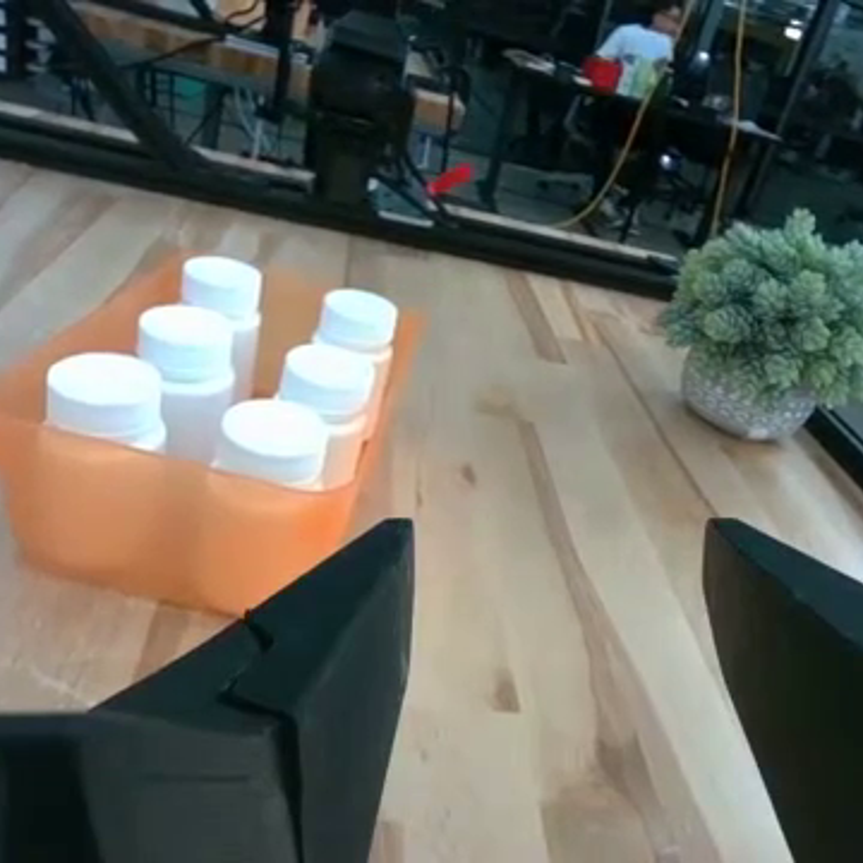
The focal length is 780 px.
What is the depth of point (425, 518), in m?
0.37
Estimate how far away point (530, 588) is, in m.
0.35
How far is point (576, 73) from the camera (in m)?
3.29
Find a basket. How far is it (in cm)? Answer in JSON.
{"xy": [137, 523], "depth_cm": 25.6}
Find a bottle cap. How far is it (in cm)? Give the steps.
Position in the image: (329, 372)
Edges: (283, 371), (369, 392)
Span in pixels = sqrt((369 - 283)^2 + (392 - 371)^2) = 89 px
Physical span: about 3.4 cm
Distance = focal length * physical span / span in pixels = 780 * 3.4 / 89 = 29.8 cm
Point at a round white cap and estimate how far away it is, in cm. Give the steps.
Position in the image: (185, 334)
Edges: (140, 342), (231, 342)
Span in pixels = 231 - 140 = 91 px
Physical span: about 3.4 cm
Distance = focal length * physical span / span in pixels = 780 * 3.4 / 91 = 29.1 cm
